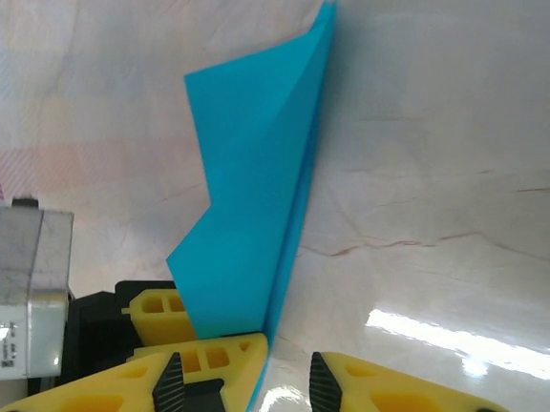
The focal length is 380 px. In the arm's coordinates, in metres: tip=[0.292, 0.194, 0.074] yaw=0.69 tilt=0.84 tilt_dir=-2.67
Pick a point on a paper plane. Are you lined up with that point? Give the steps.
Paper plane: at (254, 210)
Where the gripper would land, going straight down: (379, 289)
Gap right in the picture ≈ -0.044 m
Gap up in the picture ≈ 0.026 m
Picture right, in the arm's axes = (cos(yaw), sin(yaw)) = (cos(0.69), sin(0.69)) = (0.771, 0.637)
Picture up, in the arm's axes = (-sin(yaw), cos(yaw)) = (-0.637, 0.771)
Move = gap right · picture right + gap up · picture up = -0.044 · (0.771, 0.637) + 0.026 · (-0.637, 0.771) = (-0.050, -0.008) m
Target = tip + move = (0.292, 0.194) + (-0.050, -0.008) = (0.242, 0.186) m
Distance to move = √((-0.050)² + (-0.008)²) = 0.051 m
Lined up (within 0.02 m)? 0.051 ≥ 0.02, so no
